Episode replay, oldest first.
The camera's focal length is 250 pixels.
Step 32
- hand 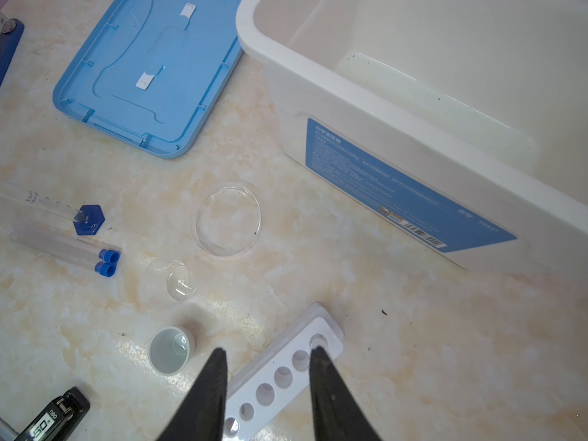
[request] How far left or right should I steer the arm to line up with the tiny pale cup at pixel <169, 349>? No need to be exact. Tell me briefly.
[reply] It's 0.10 meters left.
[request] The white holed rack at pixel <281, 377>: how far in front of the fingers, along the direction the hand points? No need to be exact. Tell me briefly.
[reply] 0.08 meters forward.
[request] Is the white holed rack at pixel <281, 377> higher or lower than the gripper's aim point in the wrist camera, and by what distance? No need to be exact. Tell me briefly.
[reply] Estimate: 0.14 meters down.
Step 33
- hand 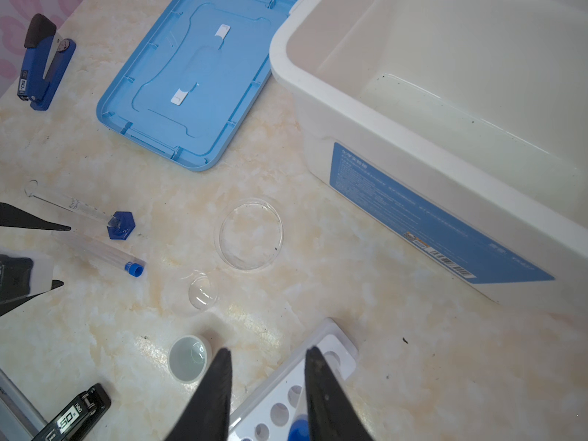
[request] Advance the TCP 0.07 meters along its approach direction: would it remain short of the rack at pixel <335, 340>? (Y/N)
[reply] Y
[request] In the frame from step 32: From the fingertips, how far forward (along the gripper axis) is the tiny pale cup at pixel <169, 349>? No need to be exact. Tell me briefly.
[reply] Approx. 0.13 meters.
